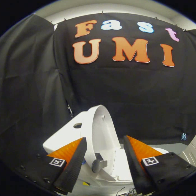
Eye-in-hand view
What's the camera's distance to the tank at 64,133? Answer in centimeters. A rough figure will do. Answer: approximately 32 centimeters
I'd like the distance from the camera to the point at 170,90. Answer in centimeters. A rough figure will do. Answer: approximately 80 centimeters
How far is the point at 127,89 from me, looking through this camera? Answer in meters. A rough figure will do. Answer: approximately 0.93 meters
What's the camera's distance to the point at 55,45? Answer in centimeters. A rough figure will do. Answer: approximately 87 centimeters
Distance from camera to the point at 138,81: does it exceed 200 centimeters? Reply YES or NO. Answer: NO
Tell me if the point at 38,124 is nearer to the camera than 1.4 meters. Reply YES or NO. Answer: YES
